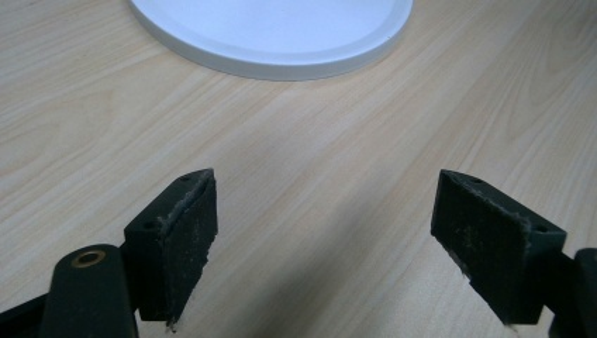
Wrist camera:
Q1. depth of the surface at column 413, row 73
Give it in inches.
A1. 8.0 in.

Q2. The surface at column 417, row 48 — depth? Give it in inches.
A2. That's 8.5 in.

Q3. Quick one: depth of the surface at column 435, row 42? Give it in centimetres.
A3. Looks like 22.1 cm.

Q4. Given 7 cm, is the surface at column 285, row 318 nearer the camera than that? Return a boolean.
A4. False

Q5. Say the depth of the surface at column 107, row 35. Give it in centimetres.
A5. Somewhere near 18.5 cm.

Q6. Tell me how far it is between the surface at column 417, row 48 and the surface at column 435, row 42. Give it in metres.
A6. Roughly 0.018 m in a straight line.

